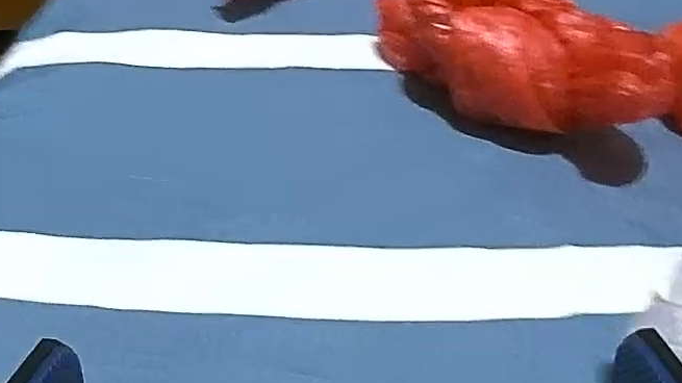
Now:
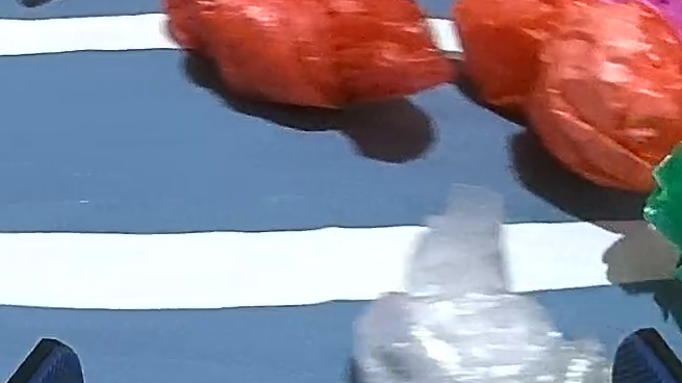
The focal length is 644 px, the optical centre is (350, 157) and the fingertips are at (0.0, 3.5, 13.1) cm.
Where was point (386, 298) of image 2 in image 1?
[657, 305]
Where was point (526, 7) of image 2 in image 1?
out of view
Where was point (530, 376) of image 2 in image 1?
out of view
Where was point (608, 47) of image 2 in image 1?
out of view
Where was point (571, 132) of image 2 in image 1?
out of view
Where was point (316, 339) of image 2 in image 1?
[565, 350]
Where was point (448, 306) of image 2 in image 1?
out of view
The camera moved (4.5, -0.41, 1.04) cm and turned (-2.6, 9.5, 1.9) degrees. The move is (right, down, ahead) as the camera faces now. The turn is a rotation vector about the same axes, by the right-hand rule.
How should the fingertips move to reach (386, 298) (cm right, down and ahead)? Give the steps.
Same point in image 1: (657, 305)
Lens distortion: too large to triangulate
Depth ~ 14.9 cm
Right of the camera = (x - centre x) * depth / focal length = (386 - 350) * 14.9 / 644 = 0.8 cm
Down from the camera = (y - centre y) * depth / focal length = (298 - 157) * 14.9 / 644 = 3.3 cm
Offset = (right, down, depth) - fingertips = (0.8, 3.3, 14.9) - (0.0, 3.5, 13.1) = (0.8, -0.2, 1.8) cm
Between the fingers? no
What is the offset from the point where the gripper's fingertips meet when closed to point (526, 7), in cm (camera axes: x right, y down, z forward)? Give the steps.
Same point in image 1: out of view, so can't triangulate
Depth ~ 23.9 cm
Right of the camera ~ 6.8 cm
Down from the camera ~ -5.8 cm
Offset = (right, down, depth) - fingertips = (6.8, -5.8, 23.9) - (0.0, 3.5, 13.1) = (6.8, -9.3, 10.8) cm
Between the fingers? no
